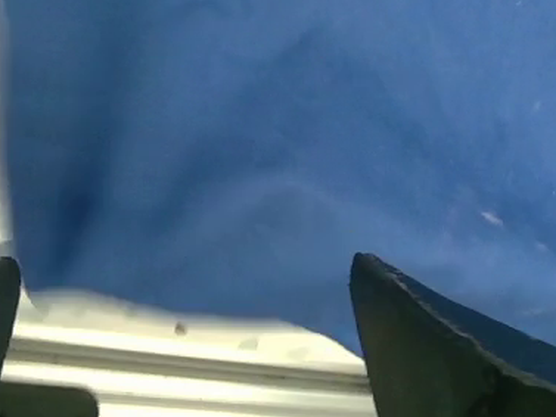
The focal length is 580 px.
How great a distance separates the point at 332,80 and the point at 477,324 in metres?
0.226

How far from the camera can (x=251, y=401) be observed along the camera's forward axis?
351mm

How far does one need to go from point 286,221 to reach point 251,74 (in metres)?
0.085

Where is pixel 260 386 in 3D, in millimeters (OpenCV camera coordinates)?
(-11, 106, 351)

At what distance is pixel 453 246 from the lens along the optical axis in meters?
0.381

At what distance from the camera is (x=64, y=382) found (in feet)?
0.971

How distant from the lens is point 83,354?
29.8cm

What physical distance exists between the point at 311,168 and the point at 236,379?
0.131 m

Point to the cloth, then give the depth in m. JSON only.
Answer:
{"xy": [297, 59], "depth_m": 0.296}

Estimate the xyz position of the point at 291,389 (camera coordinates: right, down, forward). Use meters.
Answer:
(0.007, 0.110, 0.362)

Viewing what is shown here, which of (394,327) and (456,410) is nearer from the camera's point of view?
(456,410)

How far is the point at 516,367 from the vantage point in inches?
3.21

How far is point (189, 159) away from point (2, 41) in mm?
103

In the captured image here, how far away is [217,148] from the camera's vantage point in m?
0.292

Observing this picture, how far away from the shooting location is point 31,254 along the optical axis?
10.60 inches

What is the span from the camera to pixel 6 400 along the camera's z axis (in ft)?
0.924

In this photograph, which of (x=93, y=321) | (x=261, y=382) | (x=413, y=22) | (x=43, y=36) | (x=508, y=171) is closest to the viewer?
(x=43, y=36)

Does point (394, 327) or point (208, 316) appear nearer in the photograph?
point (394, 327)
